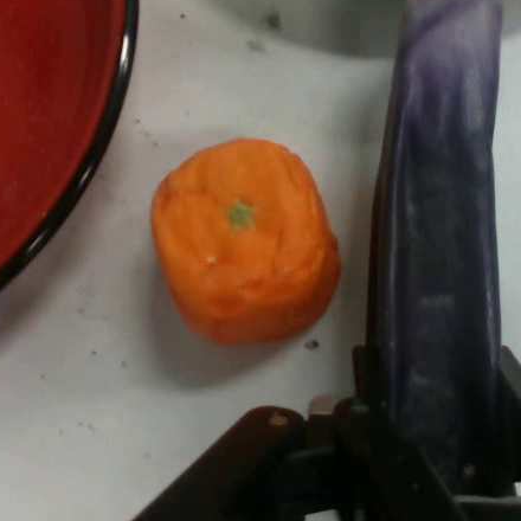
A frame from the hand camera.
Depth to the eggplant at x=441, y=245, please.
=> 177 mm, roughly.
Can I get the width of the orange at x=245, y=257?
=> Close to 49 mm.
What's the length of the vector from the eggplant at x=441, y=245 to the orange at x=245, y=257?
=> Just about 54 mm.
Can you tell how far the orange at x=245, y=257 is from the camera?
=> About 197 mm.
